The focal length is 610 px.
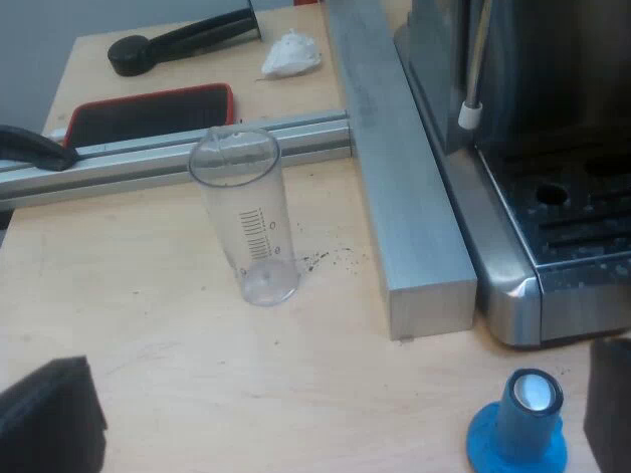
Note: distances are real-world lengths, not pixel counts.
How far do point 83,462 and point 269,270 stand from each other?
10.69 inches

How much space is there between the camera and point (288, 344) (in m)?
0.386

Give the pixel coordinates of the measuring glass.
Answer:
(243,218)

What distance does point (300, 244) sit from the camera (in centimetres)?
44.5

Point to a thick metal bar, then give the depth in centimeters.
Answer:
(404, 188), 39.8 centimeters

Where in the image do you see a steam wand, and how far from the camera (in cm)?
[474,97], 37.6 cm

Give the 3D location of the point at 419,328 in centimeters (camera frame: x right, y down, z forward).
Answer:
(6.4, 5.7, 37.1)

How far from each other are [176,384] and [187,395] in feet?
0.037

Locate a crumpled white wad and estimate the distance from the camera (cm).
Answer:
(290, 54), 58.5 cm

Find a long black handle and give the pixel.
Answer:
[183,42]

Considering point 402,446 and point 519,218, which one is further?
point 519,218

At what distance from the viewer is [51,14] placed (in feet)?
2.474

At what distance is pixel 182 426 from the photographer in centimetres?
35.5

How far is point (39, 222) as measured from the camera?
493 mm

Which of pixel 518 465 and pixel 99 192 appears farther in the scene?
pixel 99 192

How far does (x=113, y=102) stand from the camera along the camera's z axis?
0.566 metres

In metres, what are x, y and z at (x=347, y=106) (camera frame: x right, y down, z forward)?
(0.025, -0.101, 0.480)

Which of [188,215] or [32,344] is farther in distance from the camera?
[188,215]

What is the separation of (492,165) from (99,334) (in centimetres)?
28.2

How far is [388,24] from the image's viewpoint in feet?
1.787

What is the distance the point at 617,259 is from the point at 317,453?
19.6 centimetres

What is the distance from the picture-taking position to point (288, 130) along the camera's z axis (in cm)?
48.9

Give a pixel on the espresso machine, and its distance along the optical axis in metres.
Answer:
[514,298], 0.332 metres
